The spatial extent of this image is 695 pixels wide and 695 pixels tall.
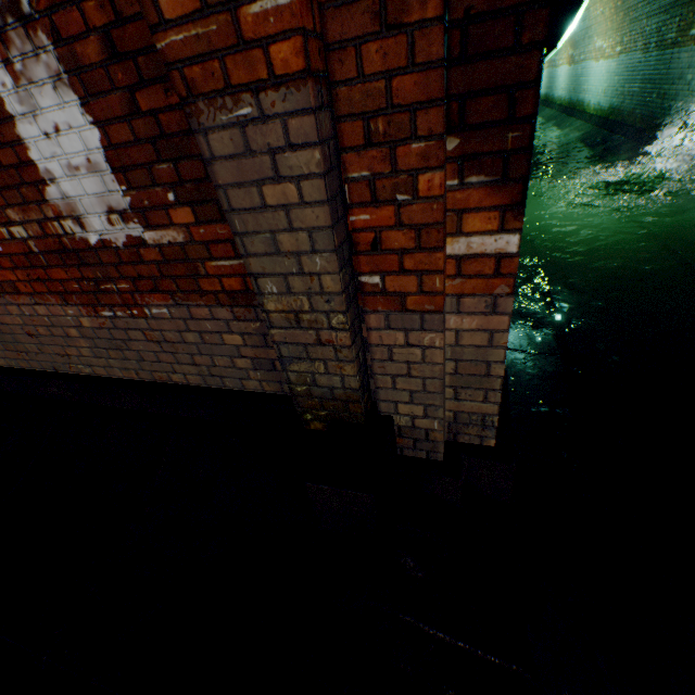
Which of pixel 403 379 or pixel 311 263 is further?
pixel 403 379

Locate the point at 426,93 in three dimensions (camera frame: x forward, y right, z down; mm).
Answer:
(1069, 242, -780)

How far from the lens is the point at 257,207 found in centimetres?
134

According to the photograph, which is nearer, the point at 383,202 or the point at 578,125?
the point at 383,202

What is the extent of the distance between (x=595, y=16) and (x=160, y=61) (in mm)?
18000

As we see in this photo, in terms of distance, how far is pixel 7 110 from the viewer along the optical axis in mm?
1639

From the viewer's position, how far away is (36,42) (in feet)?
4.65

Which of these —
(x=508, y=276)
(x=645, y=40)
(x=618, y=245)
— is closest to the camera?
(x=508, y=276)

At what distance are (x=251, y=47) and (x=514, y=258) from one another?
1.17m

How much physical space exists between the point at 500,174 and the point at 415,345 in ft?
2.50

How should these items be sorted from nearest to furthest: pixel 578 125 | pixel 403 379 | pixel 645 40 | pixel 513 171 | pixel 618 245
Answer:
1. pixel 513 171
2. pixel 403 379
3. pixel 618 245
4. pixel 645 40
5. pixel 578 125

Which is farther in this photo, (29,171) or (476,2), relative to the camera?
(29,171)

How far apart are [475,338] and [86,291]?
2.40m

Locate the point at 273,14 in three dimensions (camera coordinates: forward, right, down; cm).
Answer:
(97, -21, -93)

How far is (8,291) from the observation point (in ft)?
8.20

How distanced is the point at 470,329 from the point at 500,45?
105 centimetres

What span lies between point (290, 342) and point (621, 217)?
724 cm

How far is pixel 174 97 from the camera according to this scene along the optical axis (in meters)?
1.39

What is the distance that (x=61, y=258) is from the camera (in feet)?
7.00

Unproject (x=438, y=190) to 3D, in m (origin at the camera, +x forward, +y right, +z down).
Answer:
(1.22, 0.32, -0.55)

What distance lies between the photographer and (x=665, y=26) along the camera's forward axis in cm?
803

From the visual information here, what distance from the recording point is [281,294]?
157 cm

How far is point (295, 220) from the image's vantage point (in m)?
1.33
